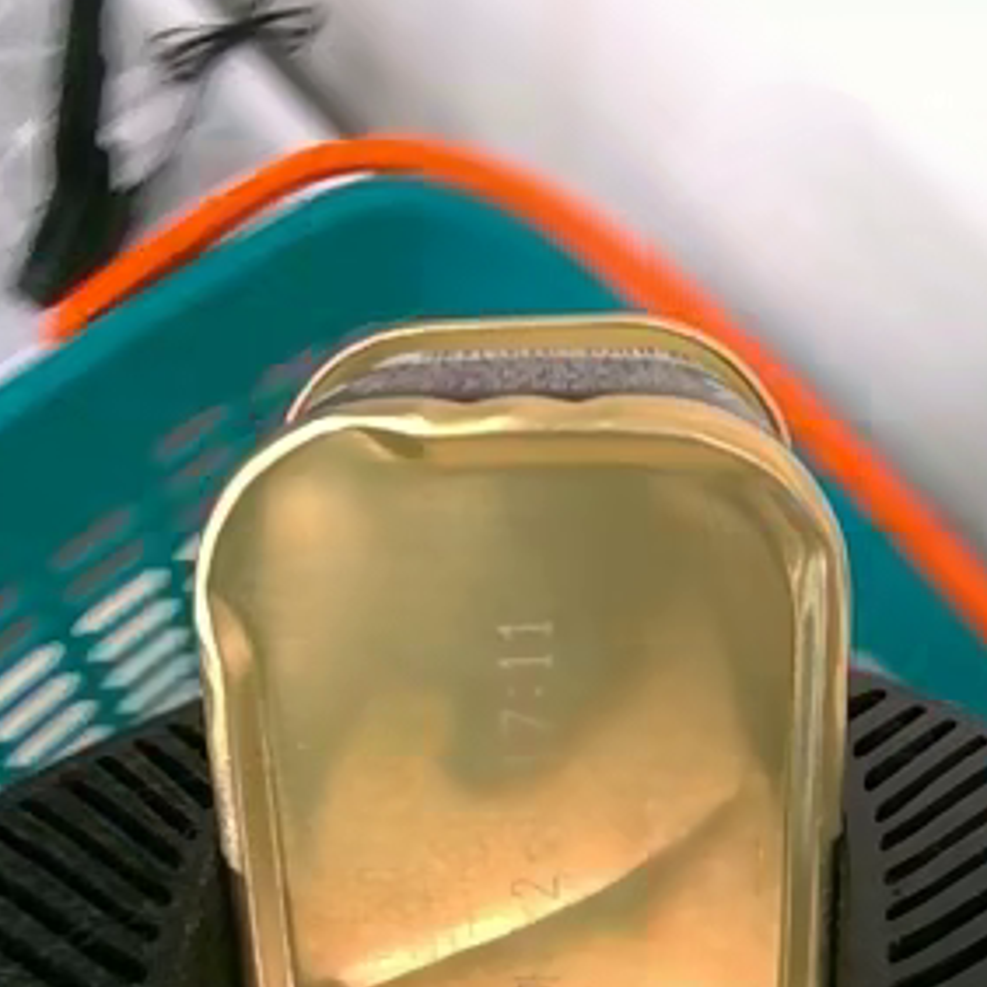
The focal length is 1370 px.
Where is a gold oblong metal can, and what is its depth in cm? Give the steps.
Location: (526, 593)
Opposite edges: (232, 864), (827, 864)
Apparent span = 827 - 232 = 595 px
True span ≈ 4.6 cm
Distance = focal length * true span / apparent span = 1370 * 4.6 / 595 = 10.6 cm
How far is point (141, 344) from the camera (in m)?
0.291
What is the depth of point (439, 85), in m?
0.609
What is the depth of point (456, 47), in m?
0.584
